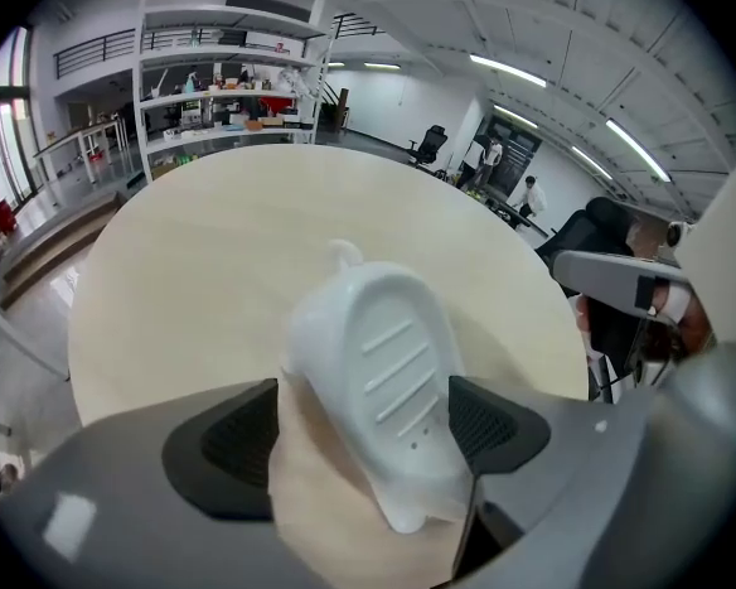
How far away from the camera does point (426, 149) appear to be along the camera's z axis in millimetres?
3223

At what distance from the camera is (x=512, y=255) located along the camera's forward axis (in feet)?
1.281

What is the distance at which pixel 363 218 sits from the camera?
0.304 meters

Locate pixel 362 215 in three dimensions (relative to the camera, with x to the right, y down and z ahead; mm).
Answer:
(-9, -138, 313)

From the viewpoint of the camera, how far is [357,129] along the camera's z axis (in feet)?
15.408

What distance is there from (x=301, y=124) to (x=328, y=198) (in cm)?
245.1

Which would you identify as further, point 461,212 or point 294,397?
point 461,212

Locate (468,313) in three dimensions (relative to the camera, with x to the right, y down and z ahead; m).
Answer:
(0.126, 0.024, 0.223)

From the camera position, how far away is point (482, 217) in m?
0.507

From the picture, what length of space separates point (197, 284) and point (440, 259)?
0.318m

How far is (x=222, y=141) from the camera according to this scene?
1.901 metres

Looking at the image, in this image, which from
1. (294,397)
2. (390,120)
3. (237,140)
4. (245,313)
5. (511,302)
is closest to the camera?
(294,397)

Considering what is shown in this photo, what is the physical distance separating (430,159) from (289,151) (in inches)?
153.46

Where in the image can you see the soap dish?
[383,375]

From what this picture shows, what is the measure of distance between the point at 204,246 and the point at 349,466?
0.853ft

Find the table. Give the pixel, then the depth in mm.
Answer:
(212, 261), 169 mm

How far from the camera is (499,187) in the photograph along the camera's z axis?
17.039 ft

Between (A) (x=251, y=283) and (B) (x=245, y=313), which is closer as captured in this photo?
(B) (x=245, y=313)

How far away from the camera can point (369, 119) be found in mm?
4295
